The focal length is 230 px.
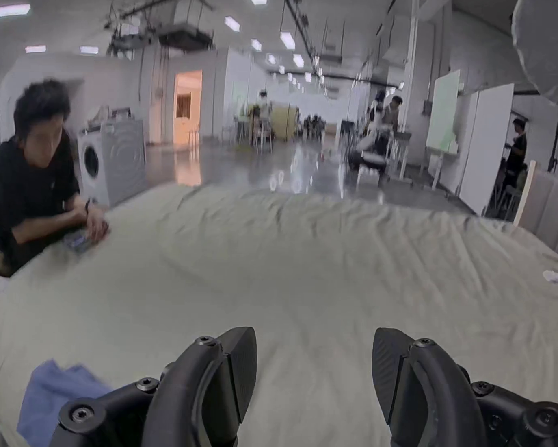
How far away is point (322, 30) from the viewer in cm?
568.6

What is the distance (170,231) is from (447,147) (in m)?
3.968

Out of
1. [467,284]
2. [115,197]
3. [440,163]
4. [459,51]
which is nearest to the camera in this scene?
[467,284]

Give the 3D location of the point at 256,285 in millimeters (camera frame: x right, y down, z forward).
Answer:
(-47, 122, 447)

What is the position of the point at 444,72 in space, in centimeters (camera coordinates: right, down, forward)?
(396.7, -392.6, 397.3)

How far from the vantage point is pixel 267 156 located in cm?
489.9

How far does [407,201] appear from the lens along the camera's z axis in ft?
8.737

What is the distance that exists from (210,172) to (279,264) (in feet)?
11.472

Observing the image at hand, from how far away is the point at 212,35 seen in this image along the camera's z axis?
5.464m

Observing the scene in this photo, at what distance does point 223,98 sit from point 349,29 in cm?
456.1

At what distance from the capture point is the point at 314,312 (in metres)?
0.384

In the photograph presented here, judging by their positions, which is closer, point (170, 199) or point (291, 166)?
point (170, 199)

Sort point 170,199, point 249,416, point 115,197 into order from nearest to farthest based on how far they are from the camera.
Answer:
point 249,416
point 170,199
point 115,197

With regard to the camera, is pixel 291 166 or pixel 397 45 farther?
pixel 397 45

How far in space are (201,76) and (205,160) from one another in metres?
3.551

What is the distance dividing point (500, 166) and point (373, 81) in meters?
5.558

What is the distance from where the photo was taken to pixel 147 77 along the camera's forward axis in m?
5.448

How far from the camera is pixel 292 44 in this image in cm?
591.3

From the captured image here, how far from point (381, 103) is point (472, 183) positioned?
2.058 meters

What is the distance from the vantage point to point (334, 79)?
616.9cm

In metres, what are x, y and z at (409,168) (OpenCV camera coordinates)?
(3.011, -1.326, 4.702)

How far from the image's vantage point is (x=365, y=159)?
12.108 ft

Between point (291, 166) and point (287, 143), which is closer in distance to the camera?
point (291, 166)
